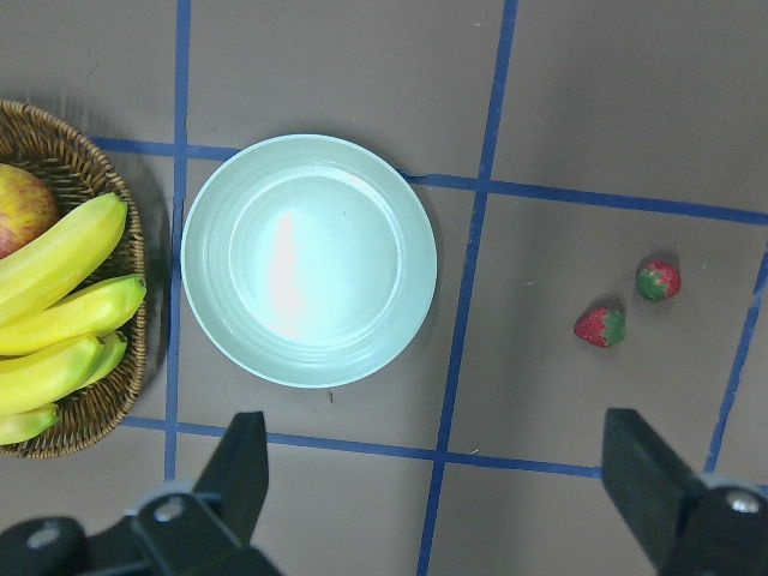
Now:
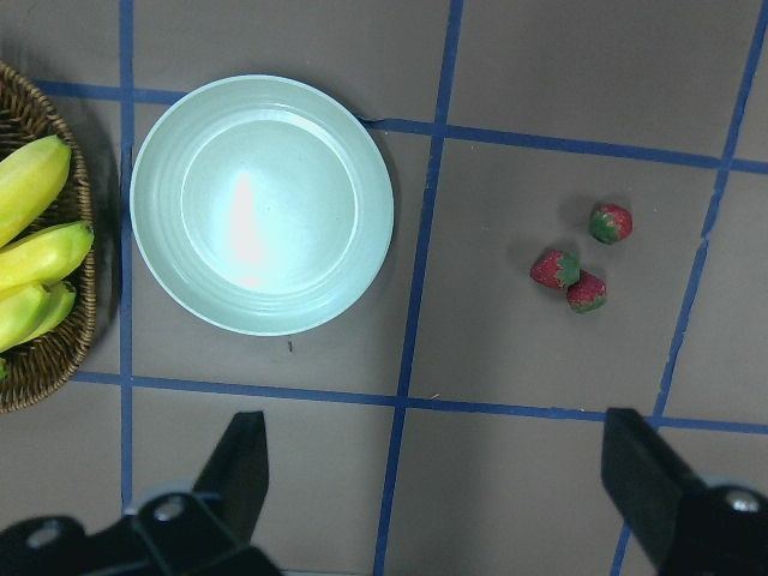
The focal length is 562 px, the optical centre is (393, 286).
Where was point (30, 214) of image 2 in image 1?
[88, 269]
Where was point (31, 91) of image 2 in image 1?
[92, 150]
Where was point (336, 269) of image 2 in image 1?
[378, 322]
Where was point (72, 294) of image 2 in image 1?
[124, 344]
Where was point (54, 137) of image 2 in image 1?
[112, 194]
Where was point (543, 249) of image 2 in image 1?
[587, 305]
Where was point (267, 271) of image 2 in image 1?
[309, 323]
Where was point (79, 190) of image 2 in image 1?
[133, 244]
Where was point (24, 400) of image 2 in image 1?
[74, 445]
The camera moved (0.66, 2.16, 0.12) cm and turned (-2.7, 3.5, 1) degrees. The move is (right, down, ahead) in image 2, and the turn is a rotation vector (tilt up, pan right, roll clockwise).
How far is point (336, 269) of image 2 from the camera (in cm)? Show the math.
Same point in image 1: (378, 322)
Lens distortion: small
Corrected for the turn = (378, 322) rotated by (2.7, -3.5, -1) degrees = (344, 296)
Shift in y = 296 - 269 = 27 px
Pixels from centre = 296 - 286 = 10 px
Depth = (focal length * move down - pixels from centre * move ahead) / shift = (562 * 2.16 - 10 * 0.12) / 27 = (1213.92 - 1.2) / 27 = 1212.72 / 27 = 44.9 cm
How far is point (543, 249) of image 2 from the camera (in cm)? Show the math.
Same point in image 1: (587, 305)
Lens distortion: small
Corrected for the turn = (587, 305) rotated by (2.7, -3.5, -1) degrees = (549, 275)
Shift in y = 275 - 249 = 26 px
Pixels from centre = 275 - 286 = -11 px
Depth = (focal length * move down - pixels from centre * move ahead) / shift = (562 * 2.16 - (-11) * 0.12) / 26 = (1213.92 - (-1.32)) / 26 = 1215.24 / 26 = 46.7 cm
